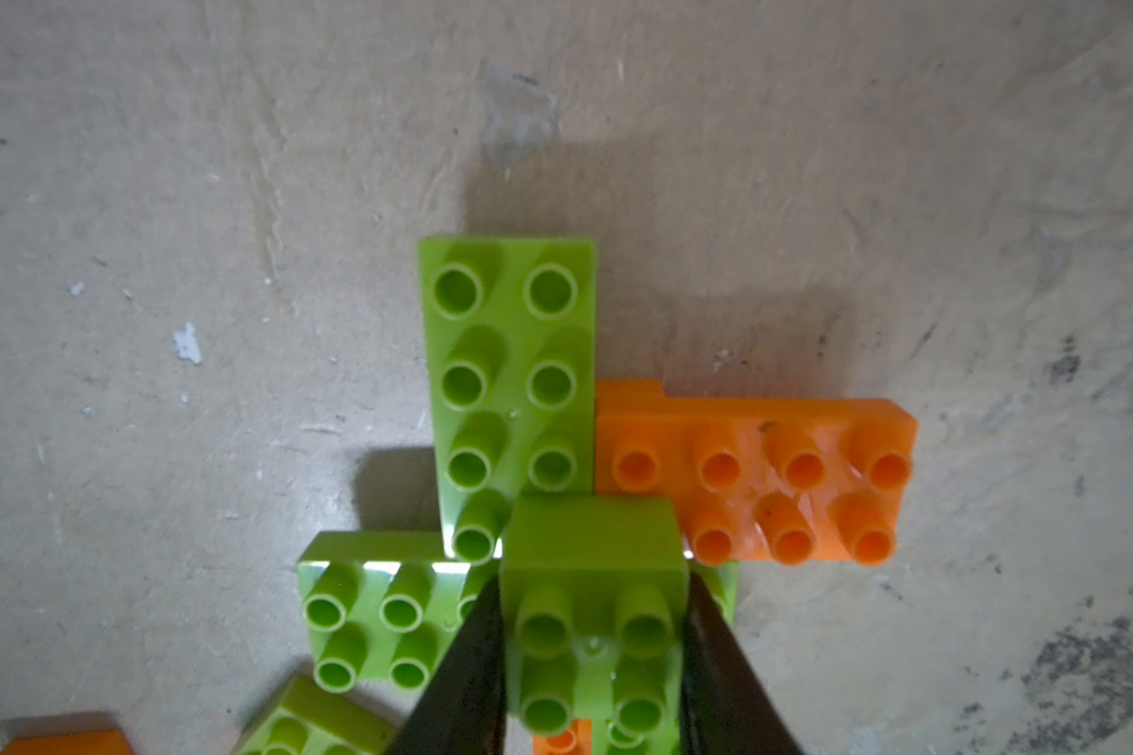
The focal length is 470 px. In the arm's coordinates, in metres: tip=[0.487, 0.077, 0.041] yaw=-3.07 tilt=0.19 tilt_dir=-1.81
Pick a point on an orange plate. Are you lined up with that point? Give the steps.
Orange plate: at (752, 475)
Where the gripper would land: (589, 603)
Error right in the image ≈ 0.034 m
Error up in the image ≈ 0.023 m
Image right, in the arm's axes = (cos(yaw), sin(yaw)) = (cos(-3.07), sin(-3.07)) = (-0.997, -0.072)
Image up, in the arm's axes = (-sin(yaw), cos(yaw)) = (0.072, -0.997)
Move = error right × image right + error up × image up = 0.034 × (-0.997, -0.072) + 0.023 × (0.072, -0.997) = (-0.032, -0.025) m
New position = tip + move = (0.487, 0.077) + (-0.032, -0.025) = (0.455, 0.052) m
Distance to move = √((-0.032)² + (-0.025)²) = 0.041 m
Lined up (within 0.02 m)? 0.041 ≥ 0.02, so no
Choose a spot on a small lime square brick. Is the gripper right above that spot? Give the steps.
Small lime square brick: at (593, 614)
Where the gripper would land: (589, 603)
Error right in the image ≈ 0.000 m
Error up in the image ≈ 0.010 m, after correcting for the viewing angle (in raw pixels, the point is below the landing spot)
Image right, in the arm's axes = (cos(yaw), sin(yaw)) = (cos(-3.07), sin(-3.07)) = (-0.997, -0.072)
Image up, in the arm's axes = (-sin(yaw), cos(yaw)) = (0.072, -0.997)
Move = error right × image right + error up × image up = 0.000 × (-0.997, -0.072) + 0.010 × (0.072, -0.997) = (0.001, -0.010) m
New position = tip + move = (0.487, 0.077) + (0.001, -0.010) = (0.488, 0.067) m
Distance to move = √(0.001² + (-0.010)²) = 0.010 m
Lined up (within 0.02 m)? 0.010 < 0.02, so yes
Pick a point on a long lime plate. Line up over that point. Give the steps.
Long lime plate: at (510, 381)
Where the gripper would land: (589, 603)
Error right in the image ≈ -0.014 m
Error up in the image ≈ 0.042 m
Image right, in the arm's axes = (cos(yaw), sin(yaw)) = (cos(-3.07), sin(-3.07)) = (-0.997, -0.072)
Image up, in the arm's axes = (-sin(yaw), cos(yaw)) = (0.072, -0.997)
Move = error right × image right + error up × image up = -0.014 × (-0.997, -0.072) + 0.042 × (0.072, -0.997) = (0.017, -0.041) m
New position = tip + move = (0.487, 0.077) + (0.017, -0.041) = (0.504, 0.036) m
Distance to move = √(0.017² + (-0.041)²) = 0.044 m
Lined up before moving (within 0.02 m)? 0.044 ≥ 0.02, so no
